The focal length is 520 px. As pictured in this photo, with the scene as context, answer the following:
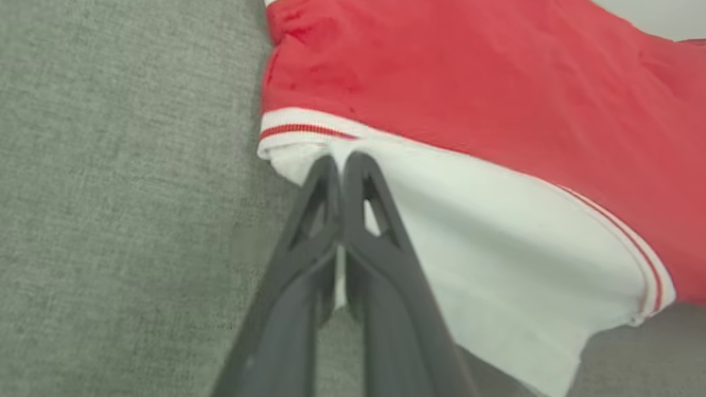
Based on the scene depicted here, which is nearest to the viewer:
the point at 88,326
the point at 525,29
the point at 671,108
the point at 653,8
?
the point at 88,326

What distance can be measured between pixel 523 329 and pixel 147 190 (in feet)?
0.418

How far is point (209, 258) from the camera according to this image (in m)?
0.156

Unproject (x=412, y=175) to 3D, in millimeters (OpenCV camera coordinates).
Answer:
(18, -7, 157)

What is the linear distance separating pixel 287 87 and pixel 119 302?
3.79 inches

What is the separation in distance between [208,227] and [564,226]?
11.5cm

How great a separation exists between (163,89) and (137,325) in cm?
7.8

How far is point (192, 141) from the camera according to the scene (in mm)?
167

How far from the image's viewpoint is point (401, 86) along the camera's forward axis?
0.730 feet

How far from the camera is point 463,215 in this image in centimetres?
16.2

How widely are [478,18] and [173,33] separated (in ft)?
0.530

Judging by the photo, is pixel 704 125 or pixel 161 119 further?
pixel 704 125

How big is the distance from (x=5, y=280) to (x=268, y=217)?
0.246 feet

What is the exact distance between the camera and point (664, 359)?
248 millimetres

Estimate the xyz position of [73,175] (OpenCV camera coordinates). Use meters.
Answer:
(-0.080, -0.007, 0.144)

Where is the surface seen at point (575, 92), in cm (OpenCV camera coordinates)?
(12.7, -6.1, 29.4)

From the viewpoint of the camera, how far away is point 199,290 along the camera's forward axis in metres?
0.151

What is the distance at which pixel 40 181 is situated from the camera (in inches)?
5.49

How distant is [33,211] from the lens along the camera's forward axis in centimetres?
13.6

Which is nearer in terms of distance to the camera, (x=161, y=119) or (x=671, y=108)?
(x=161, y=119)

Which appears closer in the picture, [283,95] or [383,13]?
[283,95]

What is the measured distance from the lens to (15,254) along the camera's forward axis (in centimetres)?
13.0

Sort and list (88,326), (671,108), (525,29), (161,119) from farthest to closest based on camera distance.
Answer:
(671,108) > (525,29) > (161,119) > (88,326)
